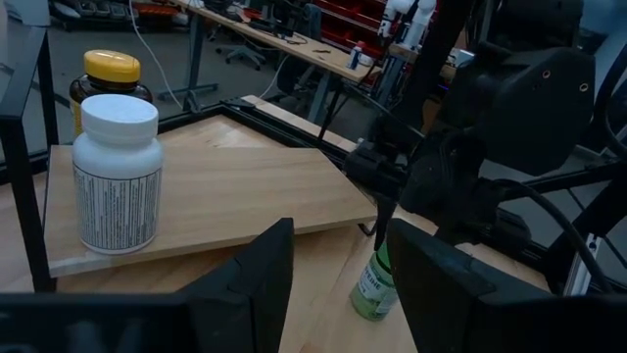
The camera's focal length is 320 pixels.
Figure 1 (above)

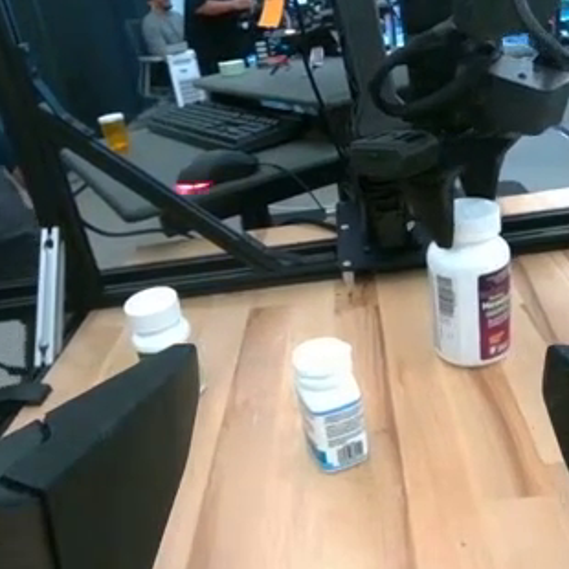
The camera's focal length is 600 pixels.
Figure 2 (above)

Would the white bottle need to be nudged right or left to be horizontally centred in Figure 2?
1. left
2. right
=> 1.
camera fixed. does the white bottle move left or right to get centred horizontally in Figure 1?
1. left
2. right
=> 2.
